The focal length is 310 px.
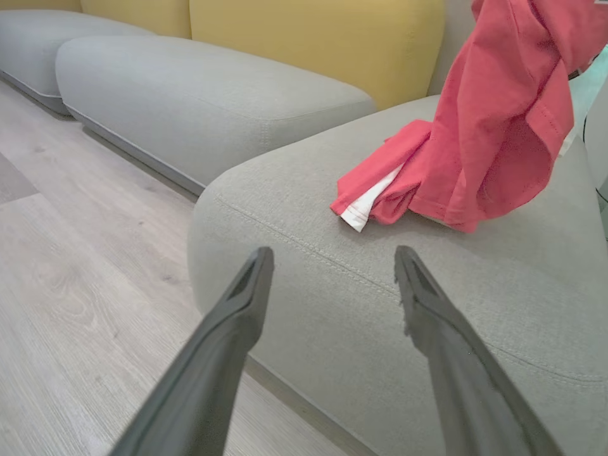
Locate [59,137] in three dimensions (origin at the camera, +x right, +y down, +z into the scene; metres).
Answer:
(-0.971, -0.363, 1.312)

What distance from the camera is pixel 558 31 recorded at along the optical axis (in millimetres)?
188

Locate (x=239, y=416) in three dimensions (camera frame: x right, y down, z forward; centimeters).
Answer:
(-10.3, 30.0, 51.4)

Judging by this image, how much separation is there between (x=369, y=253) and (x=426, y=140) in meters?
0.147

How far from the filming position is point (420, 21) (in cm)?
91.0

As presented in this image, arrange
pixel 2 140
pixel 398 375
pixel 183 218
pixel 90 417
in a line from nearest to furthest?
1. pixel 398 375
2. pixel 90 417
3. pixel 183 218
4. pixel 2 140

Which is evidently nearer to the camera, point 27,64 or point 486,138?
point 486,138

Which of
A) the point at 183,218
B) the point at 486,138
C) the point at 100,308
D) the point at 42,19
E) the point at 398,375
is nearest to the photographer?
the point at 486,138

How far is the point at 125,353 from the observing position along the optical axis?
597 mm

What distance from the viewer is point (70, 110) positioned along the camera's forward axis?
1.298 m

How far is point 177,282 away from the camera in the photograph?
739mm

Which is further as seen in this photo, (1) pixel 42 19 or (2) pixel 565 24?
(1) pixel 42 19

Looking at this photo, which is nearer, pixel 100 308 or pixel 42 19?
pixel 100 308

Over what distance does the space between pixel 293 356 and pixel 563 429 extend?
0.945 ft

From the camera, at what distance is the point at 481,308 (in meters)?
0.281

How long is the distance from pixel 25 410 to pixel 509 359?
26.78 inches

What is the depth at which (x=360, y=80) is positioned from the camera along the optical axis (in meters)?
1.059

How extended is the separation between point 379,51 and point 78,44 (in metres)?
1.076

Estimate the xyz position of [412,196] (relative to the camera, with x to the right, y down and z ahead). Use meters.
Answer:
(0.116, -0.034, 0.321)

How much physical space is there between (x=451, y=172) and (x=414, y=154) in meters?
0.053

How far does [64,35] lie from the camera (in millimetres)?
1273

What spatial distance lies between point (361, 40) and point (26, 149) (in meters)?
1.260

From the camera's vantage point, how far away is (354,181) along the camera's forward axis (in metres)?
0.349
